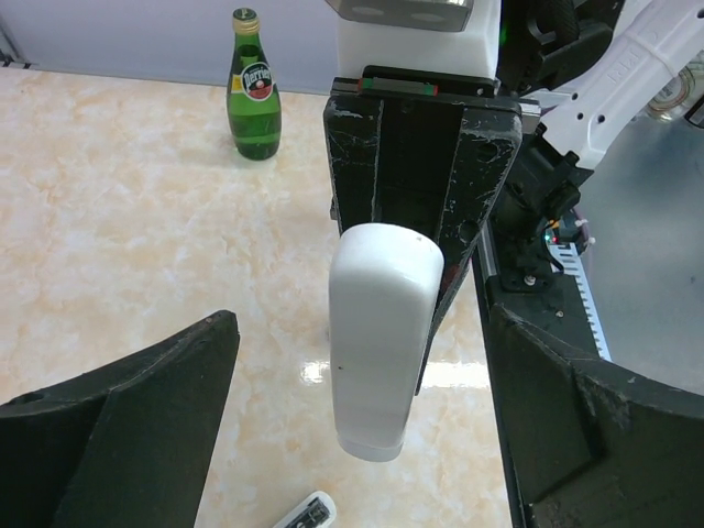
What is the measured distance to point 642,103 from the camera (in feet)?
1.32

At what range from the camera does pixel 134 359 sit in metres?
0.10

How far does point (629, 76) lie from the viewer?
38.8 cm

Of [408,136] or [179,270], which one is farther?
[179,270]

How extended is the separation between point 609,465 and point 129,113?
70.4cm

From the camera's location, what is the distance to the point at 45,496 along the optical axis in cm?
6.4

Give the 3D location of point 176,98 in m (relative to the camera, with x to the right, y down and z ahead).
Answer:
(-0.272, -0.250, 0.641)

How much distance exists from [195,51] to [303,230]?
38.9 centimetres

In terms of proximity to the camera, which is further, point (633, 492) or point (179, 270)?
point (179, 270)

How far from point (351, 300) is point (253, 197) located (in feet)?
1.58

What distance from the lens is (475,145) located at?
0.490ft

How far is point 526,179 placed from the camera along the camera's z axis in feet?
1.52

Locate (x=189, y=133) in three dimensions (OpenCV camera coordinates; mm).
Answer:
(-239, -186, 608)

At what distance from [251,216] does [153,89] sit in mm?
287

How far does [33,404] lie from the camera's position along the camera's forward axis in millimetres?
69

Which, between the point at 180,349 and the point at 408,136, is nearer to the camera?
the point at 180,349

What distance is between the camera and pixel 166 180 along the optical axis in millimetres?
560

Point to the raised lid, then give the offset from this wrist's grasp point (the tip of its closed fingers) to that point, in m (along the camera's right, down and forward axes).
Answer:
[380,330], offset (0.005, -0.002, -0.036)
